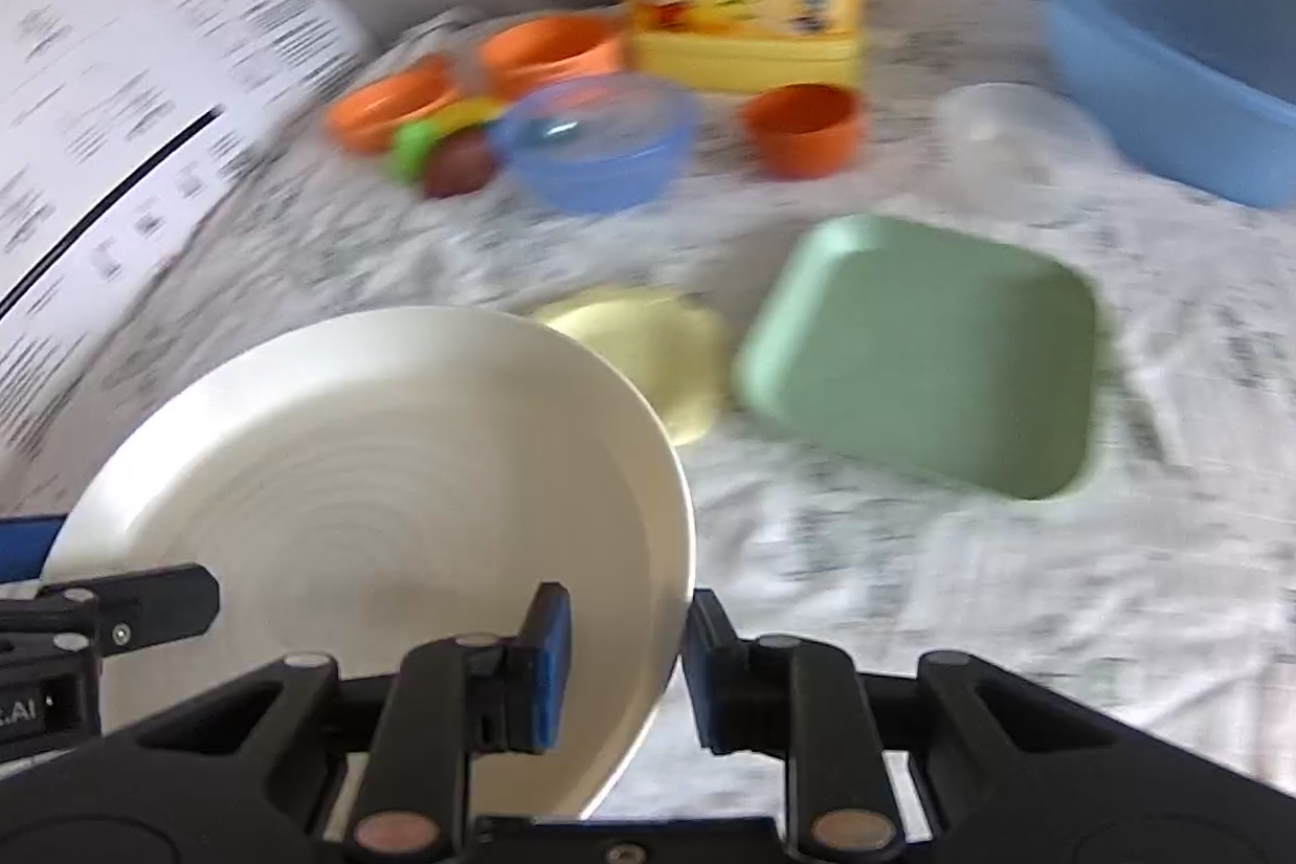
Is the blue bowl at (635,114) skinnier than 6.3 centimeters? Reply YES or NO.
NO.
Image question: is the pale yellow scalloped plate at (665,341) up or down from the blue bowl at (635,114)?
Down.
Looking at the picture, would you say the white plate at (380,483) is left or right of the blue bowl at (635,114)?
Left.
